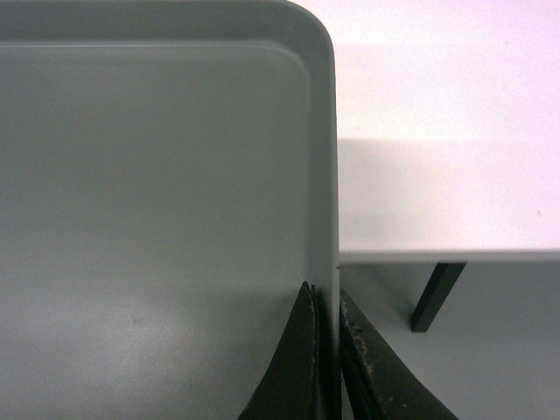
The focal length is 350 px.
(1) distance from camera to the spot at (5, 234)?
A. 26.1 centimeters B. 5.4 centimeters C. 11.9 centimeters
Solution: C.
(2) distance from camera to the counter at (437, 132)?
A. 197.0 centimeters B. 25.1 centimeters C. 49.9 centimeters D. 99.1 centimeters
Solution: B.
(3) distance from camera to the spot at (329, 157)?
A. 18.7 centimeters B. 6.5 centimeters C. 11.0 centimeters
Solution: C.
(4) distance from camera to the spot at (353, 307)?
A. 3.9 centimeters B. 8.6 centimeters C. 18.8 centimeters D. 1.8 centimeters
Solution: B.
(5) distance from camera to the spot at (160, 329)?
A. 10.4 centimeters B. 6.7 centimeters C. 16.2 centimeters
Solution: A.
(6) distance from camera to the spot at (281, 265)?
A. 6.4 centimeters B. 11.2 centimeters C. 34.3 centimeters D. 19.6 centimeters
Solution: B.
